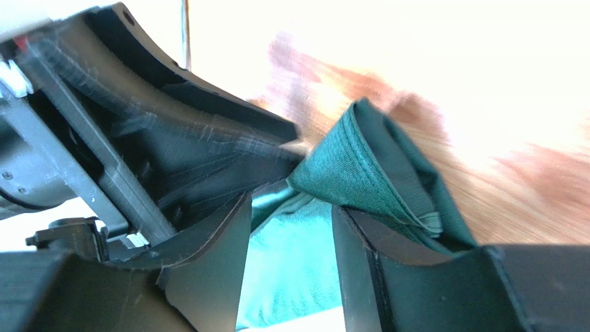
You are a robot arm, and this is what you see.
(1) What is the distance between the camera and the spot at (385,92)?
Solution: 146 millimetres
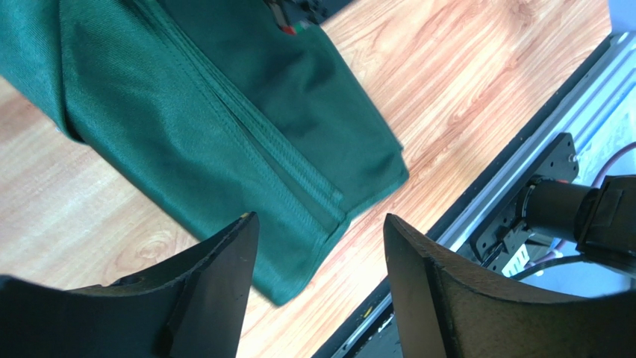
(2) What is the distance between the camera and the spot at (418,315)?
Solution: 100 millimetres
